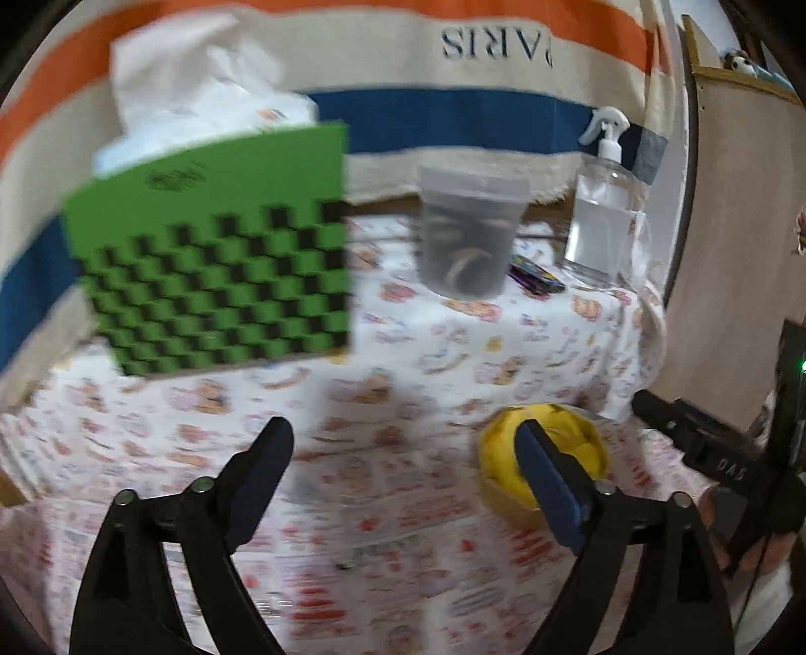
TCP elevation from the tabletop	0.150 m.
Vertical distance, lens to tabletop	0.250 m.
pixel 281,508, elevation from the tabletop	0.000 m.
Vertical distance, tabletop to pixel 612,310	0.130 m.
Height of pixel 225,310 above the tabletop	0.177 m.
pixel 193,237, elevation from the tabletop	0.222 m.
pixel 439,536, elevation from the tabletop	0.000 m.
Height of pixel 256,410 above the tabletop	0.077 m.
